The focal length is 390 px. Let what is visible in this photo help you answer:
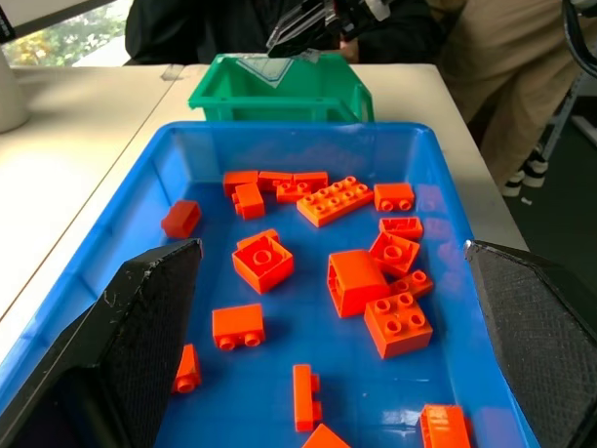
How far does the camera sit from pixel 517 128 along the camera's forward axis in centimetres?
103.7

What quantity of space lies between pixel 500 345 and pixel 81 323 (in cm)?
8.2

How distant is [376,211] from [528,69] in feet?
2.92

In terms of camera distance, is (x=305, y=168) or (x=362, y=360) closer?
(x=362, y=360)

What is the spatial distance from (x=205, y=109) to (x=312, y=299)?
0.20 metres

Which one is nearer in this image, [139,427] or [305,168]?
[139,427]

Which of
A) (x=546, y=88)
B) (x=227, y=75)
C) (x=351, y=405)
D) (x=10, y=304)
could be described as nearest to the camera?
(x=351, y=405)

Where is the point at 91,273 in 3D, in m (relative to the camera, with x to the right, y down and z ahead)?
(-0.119, 0.029, 0.219)

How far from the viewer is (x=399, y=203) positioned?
0.32 metres

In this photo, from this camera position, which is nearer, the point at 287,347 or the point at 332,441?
the point at 332,441

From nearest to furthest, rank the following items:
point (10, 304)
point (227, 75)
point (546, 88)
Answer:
point (10, 304)
point (227, 75)
point (546, 88)

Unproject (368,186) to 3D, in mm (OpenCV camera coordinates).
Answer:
(61, -33, 341)

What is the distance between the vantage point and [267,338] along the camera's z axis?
0.23 metres

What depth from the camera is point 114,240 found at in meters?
0.24

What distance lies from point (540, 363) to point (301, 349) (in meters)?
0.17

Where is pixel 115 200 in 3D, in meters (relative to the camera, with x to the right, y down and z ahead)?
(-0.121, -0.015, 0.253)

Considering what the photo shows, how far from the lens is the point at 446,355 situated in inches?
8.76

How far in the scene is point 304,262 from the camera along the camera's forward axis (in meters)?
0.28

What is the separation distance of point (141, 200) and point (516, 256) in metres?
0.25

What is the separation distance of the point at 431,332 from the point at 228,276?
0.14m

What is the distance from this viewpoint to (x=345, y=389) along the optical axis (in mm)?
212

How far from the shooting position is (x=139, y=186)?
0.27 m

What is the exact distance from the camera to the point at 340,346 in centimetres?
23.0
